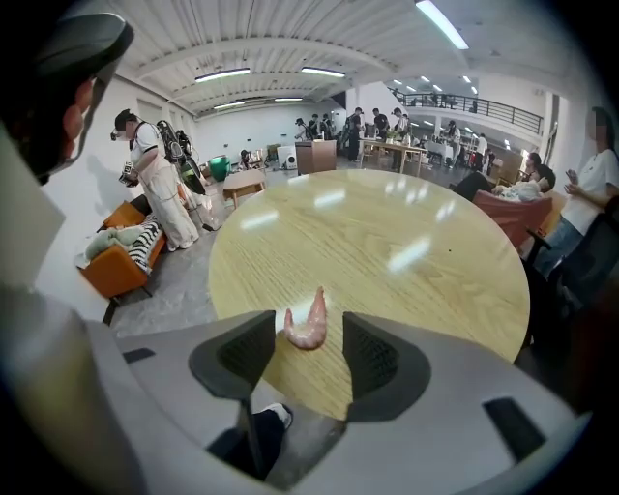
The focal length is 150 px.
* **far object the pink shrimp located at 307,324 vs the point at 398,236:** the point at 398,236
